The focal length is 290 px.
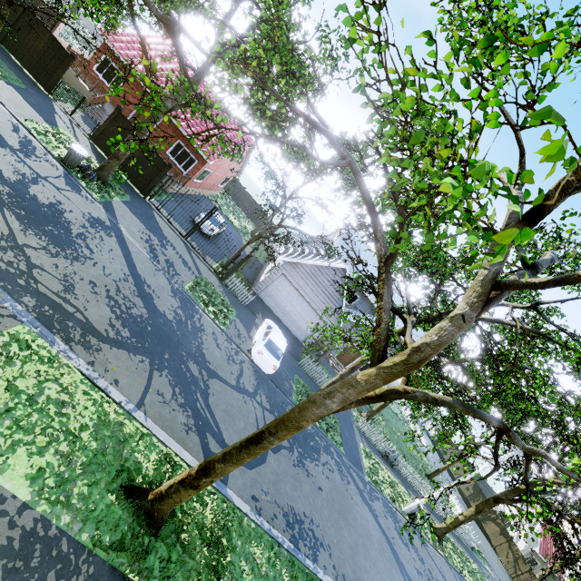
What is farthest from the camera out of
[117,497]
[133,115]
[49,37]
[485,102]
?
[133,115]

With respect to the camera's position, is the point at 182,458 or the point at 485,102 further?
the point at 182,458

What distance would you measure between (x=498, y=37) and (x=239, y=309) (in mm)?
16805

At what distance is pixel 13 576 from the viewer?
14.6 feet

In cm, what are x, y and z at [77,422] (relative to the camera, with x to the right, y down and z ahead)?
(-486, 302, 664)

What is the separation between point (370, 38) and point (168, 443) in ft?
31.7

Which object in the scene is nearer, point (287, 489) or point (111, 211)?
point (287, 489)

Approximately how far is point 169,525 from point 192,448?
211cm

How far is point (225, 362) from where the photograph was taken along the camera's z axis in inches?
519

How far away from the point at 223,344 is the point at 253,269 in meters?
12.7

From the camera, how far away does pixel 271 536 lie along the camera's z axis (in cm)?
900

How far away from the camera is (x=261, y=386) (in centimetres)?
1442

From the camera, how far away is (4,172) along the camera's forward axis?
32.2ft

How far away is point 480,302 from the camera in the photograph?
502cm

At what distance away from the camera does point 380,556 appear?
13180mm

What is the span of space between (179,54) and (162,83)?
56.8 feet

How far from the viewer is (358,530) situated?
42.7ft

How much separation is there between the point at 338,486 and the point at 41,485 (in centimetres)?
1260

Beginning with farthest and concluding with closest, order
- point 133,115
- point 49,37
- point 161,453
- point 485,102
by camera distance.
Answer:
1. point 133,115
2. point 49,37
3. point 161,453
4. point 485,102

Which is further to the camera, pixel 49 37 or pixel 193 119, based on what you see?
pixel 193 119

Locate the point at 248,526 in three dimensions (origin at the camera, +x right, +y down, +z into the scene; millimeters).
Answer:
(-1249, 6969, 8594)

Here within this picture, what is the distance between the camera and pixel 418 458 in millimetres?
29828

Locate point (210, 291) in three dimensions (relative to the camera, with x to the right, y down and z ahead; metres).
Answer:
(-4.52, 0.08, 16.36)
